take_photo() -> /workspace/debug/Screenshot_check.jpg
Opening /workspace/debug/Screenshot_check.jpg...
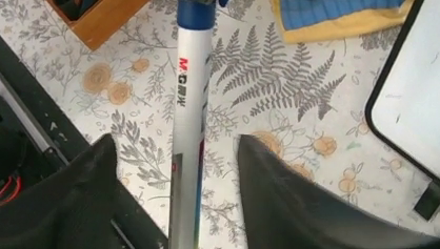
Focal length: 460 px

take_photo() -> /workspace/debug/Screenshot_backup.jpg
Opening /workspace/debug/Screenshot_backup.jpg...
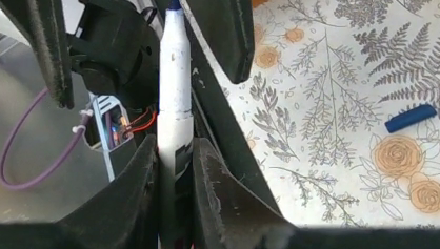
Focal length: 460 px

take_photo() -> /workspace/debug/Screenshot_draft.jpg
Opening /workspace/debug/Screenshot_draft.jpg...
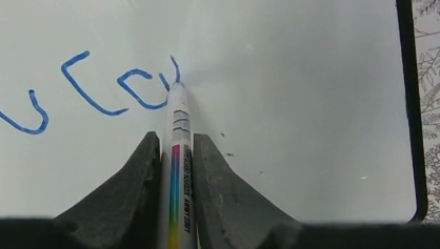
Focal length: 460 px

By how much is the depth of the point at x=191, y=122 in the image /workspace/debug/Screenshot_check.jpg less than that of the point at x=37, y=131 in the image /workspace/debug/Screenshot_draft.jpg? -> 9.0 cm
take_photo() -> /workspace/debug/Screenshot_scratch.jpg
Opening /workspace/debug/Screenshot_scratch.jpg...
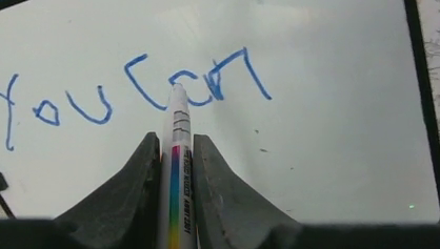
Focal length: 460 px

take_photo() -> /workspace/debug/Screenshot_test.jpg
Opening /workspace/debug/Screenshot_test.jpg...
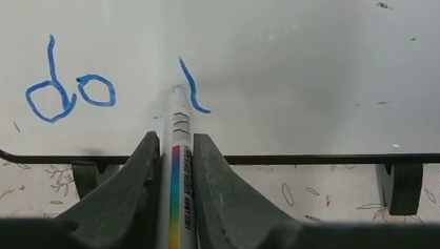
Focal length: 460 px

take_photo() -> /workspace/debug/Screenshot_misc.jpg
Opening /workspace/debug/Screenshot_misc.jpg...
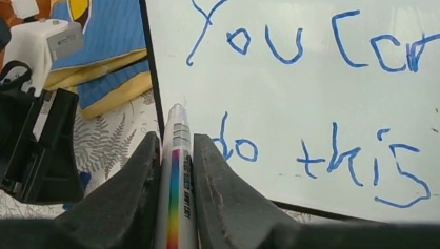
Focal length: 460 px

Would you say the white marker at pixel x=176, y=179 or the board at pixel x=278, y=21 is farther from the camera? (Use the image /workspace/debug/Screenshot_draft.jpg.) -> the board
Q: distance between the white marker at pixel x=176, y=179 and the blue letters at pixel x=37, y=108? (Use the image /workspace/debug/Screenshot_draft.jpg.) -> approximately 12.7 cm
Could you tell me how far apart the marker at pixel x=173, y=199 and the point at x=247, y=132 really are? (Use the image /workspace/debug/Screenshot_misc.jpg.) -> approximately 24.7 cm
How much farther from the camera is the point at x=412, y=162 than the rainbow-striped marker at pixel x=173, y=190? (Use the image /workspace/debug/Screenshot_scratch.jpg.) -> approximately 14.2 cm
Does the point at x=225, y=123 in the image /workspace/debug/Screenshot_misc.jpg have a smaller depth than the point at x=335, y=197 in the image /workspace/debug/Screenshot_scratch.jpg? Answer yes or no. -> no
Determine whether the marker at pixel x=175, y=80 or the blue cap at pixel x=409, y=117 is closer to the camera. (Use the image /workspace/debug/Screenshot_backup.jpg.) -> the marker
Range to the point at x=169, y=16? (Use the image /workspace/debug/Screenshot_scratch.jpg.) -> approximately 23.6 cm
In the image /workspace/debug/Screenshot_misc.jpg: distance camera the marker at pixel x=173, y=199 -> approximately 10.8 cm
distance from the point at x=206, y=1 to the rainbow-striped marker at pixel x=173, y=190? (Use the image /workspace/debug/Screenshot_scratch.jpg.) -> approximately 13.8 cm
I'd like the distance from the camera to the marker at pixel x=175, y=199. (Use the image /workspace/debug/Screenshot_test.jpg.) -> approximately 11.0 cm
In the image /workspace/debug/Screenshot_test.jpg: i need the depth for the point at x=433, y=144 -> approximately 22.5 cm
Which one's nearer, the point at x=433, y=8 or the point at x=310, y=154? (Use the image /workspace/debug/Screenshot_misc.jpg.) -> the point at x=433, y=8
